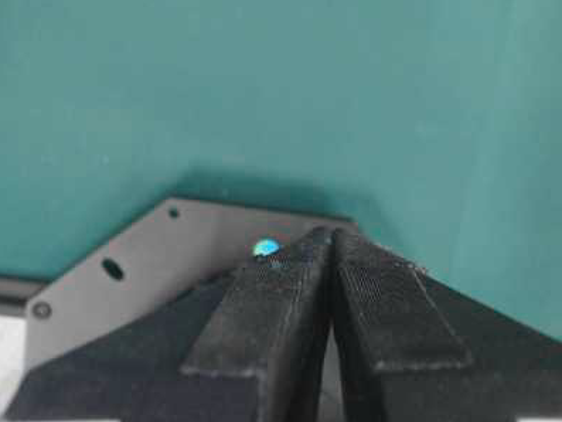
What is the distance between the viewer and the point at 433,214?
17.25 inches

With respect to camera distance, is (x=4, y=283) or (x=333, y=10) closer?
(x=333, y=10)

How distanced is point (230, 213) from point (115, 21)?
102mm

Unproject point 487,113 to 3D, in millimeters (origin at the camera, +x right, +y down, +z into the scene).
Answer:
(98, -46, 423)

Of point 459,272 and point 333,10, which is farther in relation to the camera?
point 459,272

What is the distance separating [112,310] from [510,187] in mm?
202

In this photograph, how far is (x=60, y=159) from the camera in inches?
17.02

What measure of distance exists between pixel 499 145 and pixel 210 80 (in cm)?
14.0

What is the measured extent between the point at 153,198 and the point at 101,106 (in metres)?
0.050

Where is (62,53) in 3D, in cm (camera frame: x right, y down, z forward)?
(-10.0, -7.2, 41.8)

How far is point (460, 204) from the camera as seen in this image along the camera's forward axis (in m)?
0.436

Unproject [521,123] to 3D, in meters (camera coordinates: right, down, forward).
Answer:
(0.114, -0.041, 0.424)

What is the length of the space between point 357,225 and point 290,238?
3.4cm

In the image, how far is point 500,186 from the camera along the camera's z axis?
433 mm

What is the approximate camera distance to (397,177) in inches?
17.04

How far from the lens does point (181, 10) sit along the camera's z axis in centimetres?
41.1

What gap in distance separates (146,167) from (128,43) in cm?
5.9

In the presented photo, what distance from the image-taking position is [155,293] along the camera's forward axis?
1.435 feet

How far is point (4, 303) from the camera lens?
1.481ft

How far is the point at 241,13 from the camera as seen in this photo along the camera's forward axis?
41.1cm
